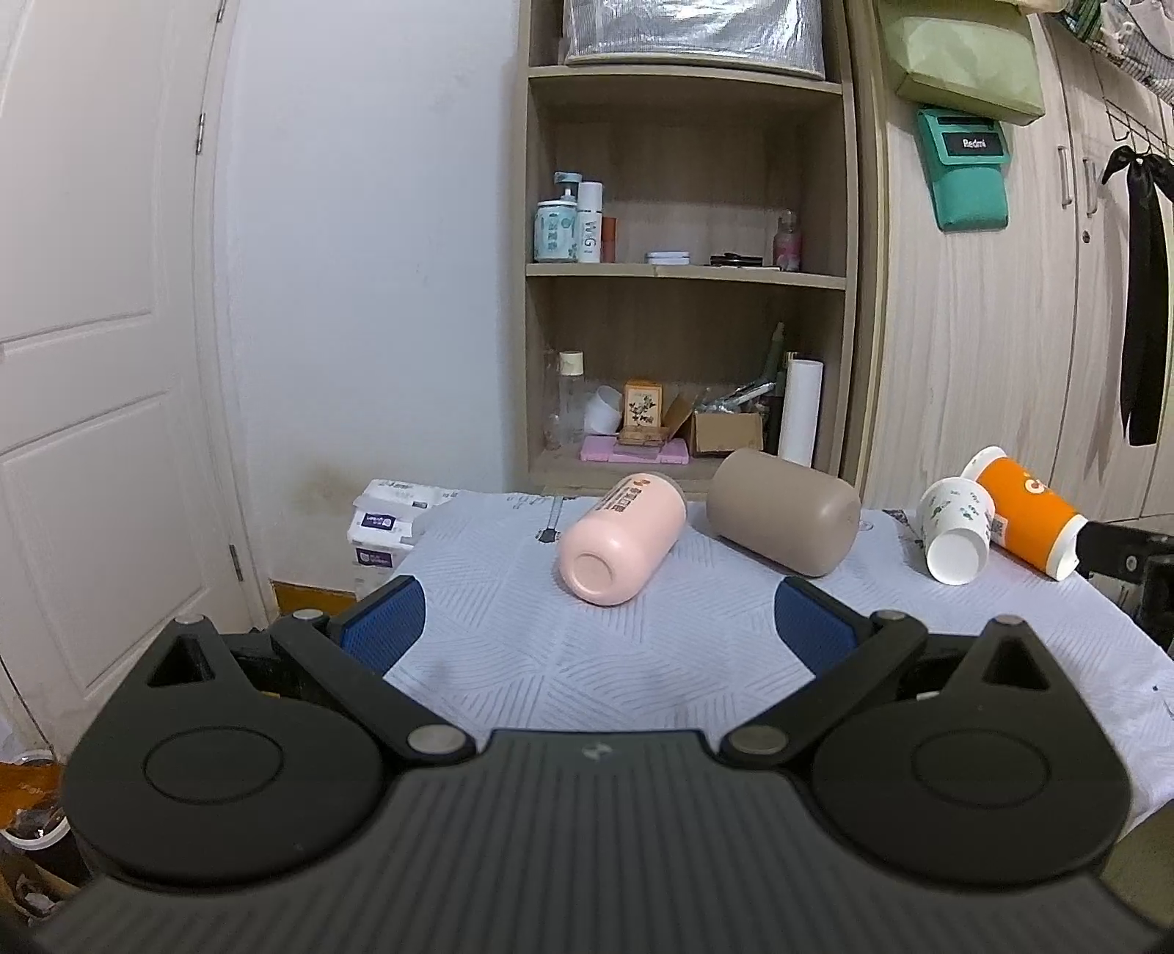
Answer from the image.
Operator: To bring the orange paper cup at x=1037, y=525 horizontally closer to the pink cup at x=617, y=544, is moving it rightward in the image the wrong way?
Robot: yes
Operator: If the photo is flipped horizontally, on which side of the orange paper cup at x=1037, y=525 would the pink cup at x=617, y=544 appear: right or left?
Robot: right
